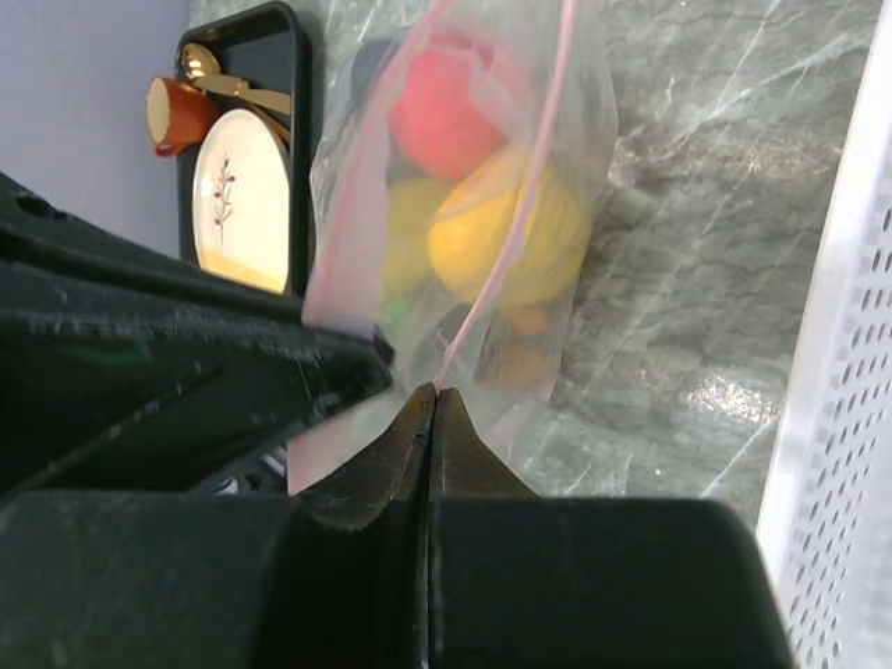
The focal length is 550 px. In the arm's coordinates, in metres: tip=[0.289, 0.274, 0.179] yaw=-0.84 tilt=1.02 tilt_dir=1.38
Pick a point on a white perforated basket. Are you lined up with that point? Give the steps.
White perforated basket: at (825, 519)
Going straight down, the gripper lands at: (437, 399)
Error right in the image ≈ 0.071 m
Error up in the image ≈ -0.051 m
Image right, in the arm's axes = (cos(yaw), sin(yaw)) = (cos(-0.84), sin(-0.84)) = (0.667, -0.745)
Image up, in the arm's axes = (-sin(yaw), cos(yaw)) = (0.745, 0.667)
Move = error right * image right + error up * image up = 0.071 * (0.667, -0.745) + (-0.051) * (0.745, 0.667) = (0.009, -0.087) m
Goal = tip + move = (0.289, 0.274) + (0.009, -0.087) = (0.298, 0.187) m
Distance to move = sqrt(0.009^2 + (-0.087)^2) = 0.087 m
Lined up (within 0.02 m)? 0.087 >= 0.02, so no
